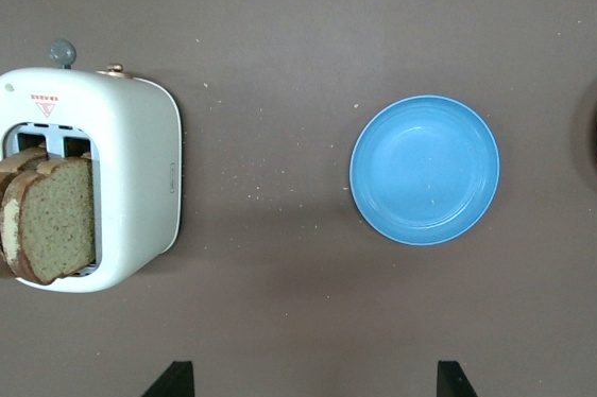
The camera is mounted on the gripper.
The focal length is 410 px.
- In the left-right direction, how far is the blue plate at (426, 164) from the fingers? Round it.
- Right 12cm
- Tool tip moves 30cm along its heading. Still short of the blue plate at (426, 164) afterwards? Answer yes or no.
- Yes
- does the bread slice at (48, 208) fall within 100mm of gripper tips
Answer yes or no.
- No
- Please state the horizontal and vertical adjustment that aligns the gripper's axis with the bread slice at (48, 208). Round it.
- Left 25cm, up 5cm
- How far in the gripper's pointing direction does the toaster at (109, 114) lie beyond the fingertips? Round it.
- 23cm
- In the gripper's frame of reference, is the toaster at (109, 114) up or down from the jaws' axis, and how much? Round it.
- Up 14cm
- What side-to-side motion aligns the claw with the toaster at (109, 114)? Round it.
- Left 21cm
